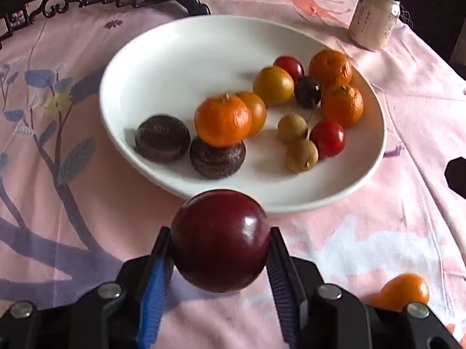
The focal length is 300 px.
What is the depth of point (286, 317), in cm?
8.0
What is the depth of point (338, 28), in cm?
42.5
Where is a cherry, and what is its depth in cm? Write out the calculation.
Pixel: (222, 228)
Opposite edges: (171, 241), (269, 241)
Apparent size = 269 - 171 = 98 px
Physical size ≈ 3.5 cm
Distance from the camera = focal length × physical size / apparent size = 300 × 3.5 / 98 = 10.7 cm
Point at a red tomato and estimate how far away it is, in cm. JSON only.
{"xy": [329, 139], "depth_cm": 22.7}
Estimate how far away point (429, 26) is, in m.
1.255
